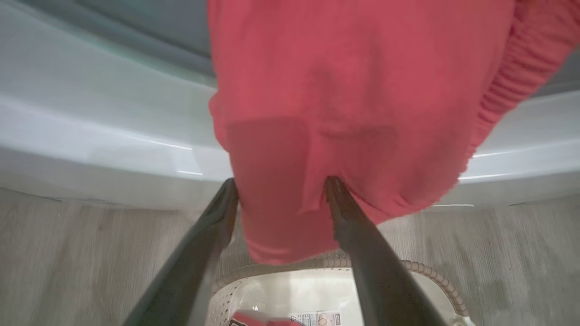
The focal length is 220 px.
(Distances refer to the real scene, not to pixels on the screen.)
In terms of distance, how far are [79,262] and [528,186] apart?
61.4 centimetres

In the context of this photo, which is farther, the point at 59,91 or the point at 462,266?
the point at 462,266

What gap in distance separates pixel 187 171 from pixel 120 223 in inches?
13.35

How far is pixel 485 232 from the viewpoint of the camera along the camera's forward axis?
1.400 ft

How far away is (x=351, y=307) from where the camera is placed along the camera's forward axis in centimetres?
35.6

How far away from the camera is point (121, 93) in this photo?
4.04 inches

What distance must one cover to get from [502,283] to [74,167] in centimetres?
64.1

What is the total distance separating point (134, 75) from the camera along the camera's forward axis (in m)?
0.092

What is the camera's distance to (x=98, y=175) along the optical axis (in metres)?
0.161

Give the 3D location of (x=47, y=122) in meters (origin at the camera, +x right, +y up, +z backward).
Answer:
(-0.127, 0.018, -0.112)

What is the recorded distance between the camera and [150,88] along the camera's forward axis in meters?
0.100

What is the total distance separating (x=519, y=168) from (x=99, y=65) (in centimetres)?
25.2

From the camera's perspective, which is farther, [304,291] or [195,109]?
[304,291]

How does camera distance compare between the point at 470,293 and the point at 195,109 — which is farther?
the point at 470,293

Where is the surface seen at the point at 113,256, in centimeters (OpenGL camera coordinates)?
(-29.7, -17.1, -37.3)

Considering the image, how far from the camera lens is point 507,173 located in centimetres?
15.6

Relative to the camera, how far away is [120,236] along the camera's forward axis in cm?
38.4

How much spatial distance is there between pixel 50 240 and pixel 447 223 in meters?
0.738

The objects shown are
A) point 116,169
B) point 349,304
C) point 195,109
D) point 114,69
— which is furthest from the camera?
point 349,304

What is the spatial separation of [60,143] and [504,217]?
0.670 metres

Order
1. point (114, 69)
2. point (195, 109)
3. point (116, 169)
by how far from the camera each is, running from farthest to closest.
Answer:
1. point (116, 169)
2. point (195, 109)
3. point (114, 69)

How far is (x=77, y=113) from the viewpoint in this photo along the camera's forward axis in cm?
11.4

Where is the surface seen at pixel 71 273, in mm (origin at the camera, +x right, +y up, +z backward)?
(-369, -199, -362)
